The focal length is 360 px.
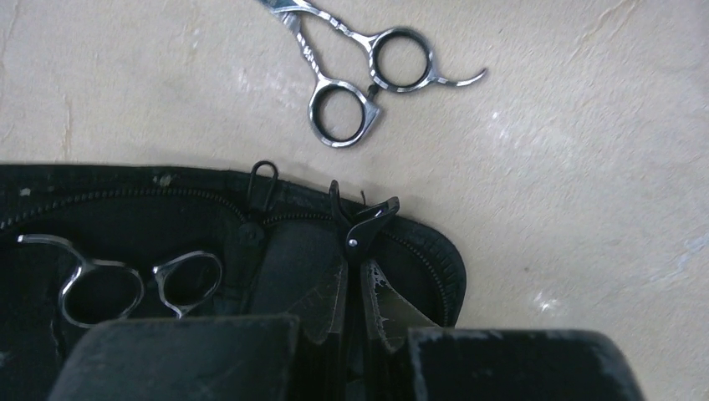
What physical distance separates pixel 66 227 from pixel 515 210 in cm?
17.2

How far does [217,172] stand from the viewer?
0.153 m

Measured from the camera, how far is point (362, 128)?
0.147 m

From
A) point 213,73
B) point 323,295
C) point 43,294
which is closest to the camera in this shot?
point 323,295

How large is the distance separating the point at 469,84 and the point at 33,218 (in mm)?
167

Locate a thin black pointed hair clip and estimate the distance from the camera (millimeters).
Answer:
(365, 222), 135 millimeters

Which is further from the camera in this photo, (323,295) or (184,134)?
(184,134)

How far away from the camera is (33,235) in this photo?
0.126m

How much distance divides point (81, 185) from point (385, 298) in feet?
0.395

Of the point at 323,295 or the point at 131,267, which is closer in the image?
the point at 323,295

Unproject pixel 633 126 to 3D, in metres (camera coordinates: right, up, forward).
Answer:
(0.102, 0.030, 0.135)

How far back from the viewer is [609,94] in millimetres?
134

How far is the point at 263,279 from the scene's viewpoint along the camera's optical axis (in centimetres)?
15.7

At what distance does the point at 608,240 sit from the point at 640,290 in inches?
0.99

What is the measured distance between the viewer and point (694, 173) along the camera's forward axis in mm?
134

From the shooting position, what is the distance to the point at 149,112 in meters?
0.167

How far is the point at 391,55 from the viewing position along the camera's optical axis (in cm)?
14.4

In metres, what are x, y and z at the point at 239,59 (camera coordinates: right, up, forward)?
(-0.052, 0.063, 0.155)
